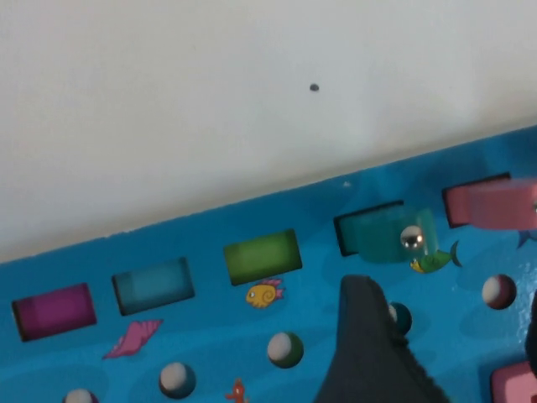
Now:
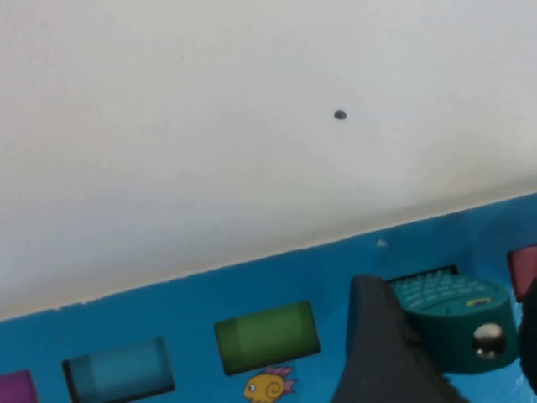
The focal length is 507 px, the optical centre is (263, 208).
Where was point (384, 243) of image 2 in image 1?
[349, 184]
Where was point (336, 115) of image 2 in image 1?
[311, 88]
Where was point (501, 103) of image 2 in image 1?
[440, 77]
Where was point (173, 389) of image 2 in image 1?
[193, 295]
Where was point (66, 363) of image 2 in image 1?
[113, 277]
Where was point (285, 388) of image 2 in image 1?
[277, 294]
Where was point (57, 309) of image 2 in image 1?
[107, 237]
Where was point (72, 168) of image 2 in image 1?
[112, 134]
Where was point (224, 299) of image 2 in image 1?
[229, 228]
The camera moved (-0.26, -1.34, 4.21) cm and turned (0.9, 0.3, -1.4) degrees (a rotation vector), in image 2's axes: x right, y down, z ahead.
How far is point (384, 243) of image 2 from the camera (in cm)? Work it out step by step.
Same point in image 1: (349, 184)
Lens distortion: small
With the camera's turn undone = (349, 184) rotated by (-0.9, -0.3, 1.4) degrees = (347, 194)
Shift in y = 194 − 243 = -49 px
Pixels from centre = 194 − 208 = -14 px
Depth = (focal length × move down − pixels from centre × move ahead) ÷ shift = (507 × (-1.34) − (-14) × 4.21) ÷ (-49) = (-679.38 − (-58.94)) ÷ (-49) = -620.44 ÷ (-49) = 12.7 cm
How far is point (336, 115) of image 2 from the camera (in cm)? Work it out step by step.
Same point in image 1: (311, 88)
Lens distortion: small
With the camera's turn undone = (311, 88) rotated by (-0.9, -0.3, 1.4) degrees = (311, 98)
Shift in x = 311 − 336 = -25 px
Pixels from centre = 311 − 263 = 48 px
Depth = (focal length × move right − pixels from centre × move ahead) ÷ shift = (507 × (-0.26) − 48 × 4.21) ÷ (-25) = (-131.82 − 202.08) ÷ (-25) = -333.9 ÷ (-25) = 13.4 cm
